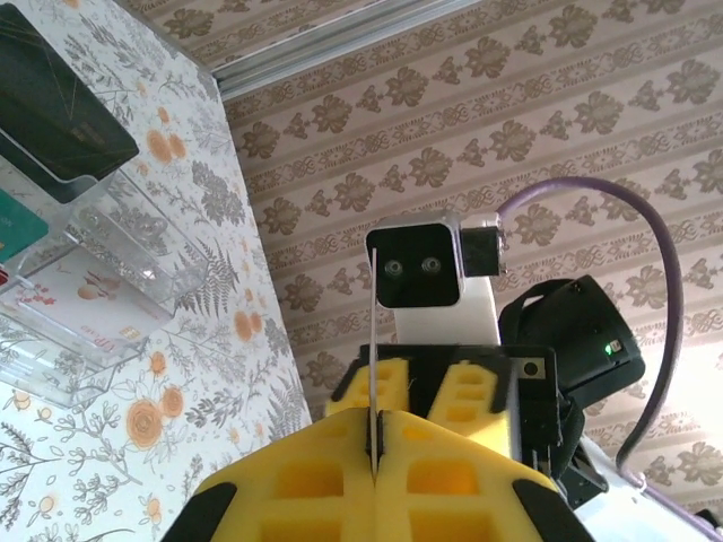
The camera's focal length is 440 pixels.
How far are the gripper fingertips from the thin credit card @ column 24, row 228? -> 23.8 cm
